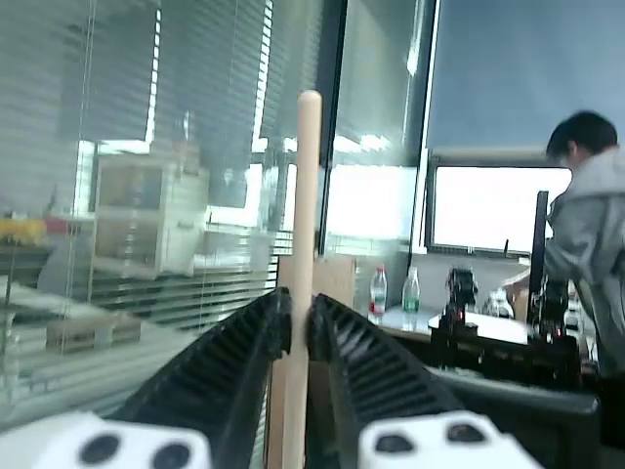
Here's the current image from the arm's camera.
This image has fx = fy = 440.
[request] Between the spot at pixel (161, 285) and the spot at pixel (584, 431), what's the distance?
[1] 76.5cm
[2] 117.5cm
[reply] [1]
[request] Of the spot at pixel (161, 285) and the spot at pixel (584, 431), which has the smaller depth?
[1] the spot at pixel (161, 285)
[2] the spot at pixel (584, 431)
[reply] [2]
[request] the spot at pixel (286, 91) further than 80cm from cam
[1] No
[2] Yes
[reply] [2]
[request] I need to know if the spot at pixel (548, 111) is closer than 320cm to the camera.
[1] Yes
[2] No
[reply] [1]
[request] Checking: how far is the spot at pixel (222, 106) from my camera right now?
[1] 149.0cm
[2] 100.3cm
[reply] [2]
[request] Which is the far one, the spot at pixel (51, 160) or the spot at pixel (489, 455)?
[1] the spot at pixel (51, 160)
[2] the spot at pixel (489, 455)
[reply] [1]
